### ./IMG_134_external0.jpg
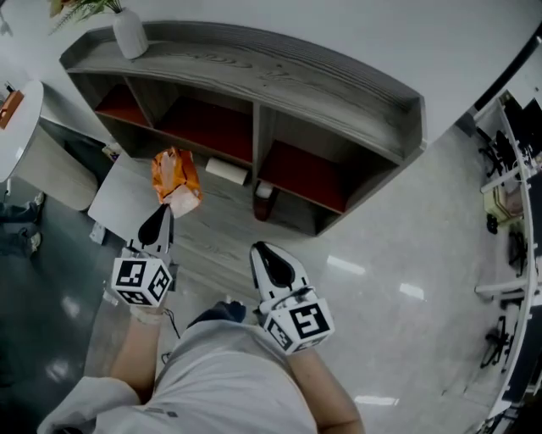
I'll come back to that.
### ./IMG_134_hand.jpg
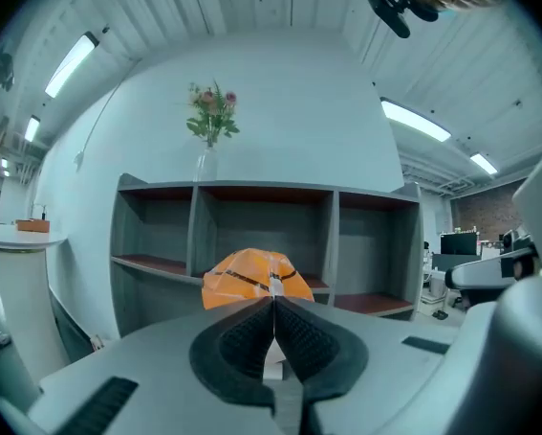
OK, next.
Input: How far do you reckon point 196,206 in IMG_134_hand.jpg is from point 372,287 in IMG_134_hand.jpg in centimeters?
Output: 57.4 cm.
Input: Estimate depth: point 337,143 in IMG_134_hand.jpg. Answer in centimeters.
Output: 47.9 cm.
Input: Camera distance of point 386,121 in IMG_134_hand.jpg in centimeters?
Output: 48.8 cm.
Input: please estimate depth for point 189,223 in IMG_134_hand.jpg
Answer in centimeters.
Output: 30.4 cm.
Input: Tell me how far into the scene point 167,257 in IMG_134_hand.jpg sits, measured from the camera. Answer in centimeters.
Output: 41.6 cm.
